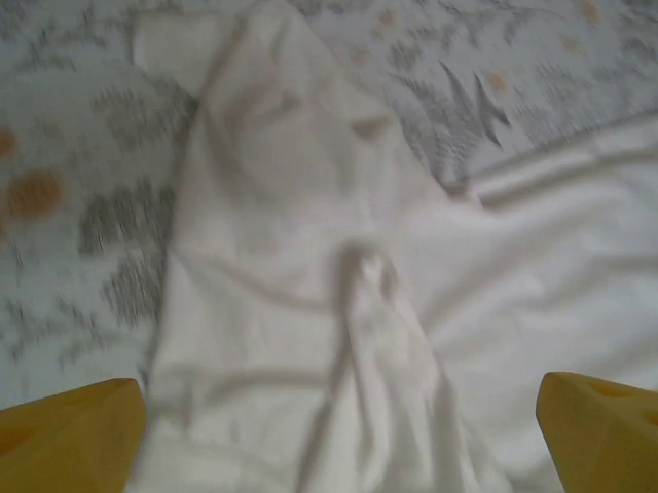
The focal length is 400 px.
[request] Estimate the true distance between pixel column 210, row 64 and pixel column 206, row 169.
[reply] About 3.0 in
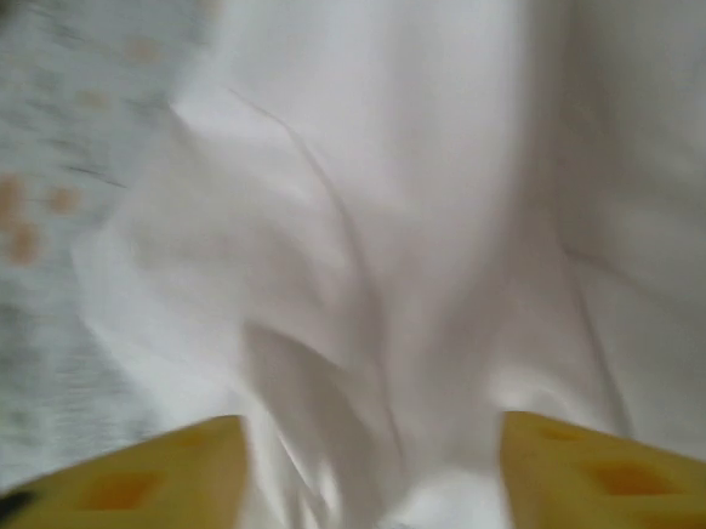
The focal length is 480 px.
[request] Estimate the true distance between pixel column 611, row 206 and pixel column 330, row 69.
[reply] About 5.9 in
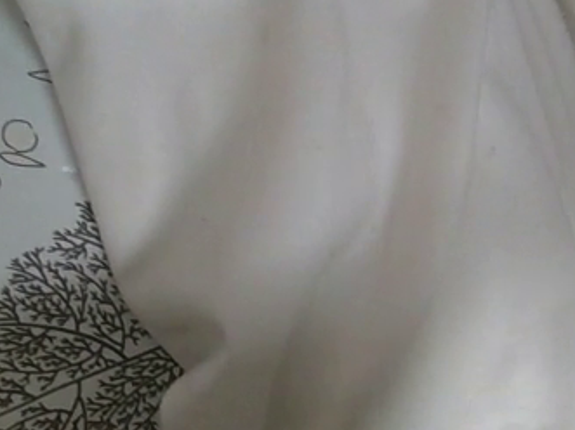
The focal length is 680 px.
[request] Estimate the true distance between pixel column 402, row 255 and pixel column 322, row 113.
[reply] About 1.4 in
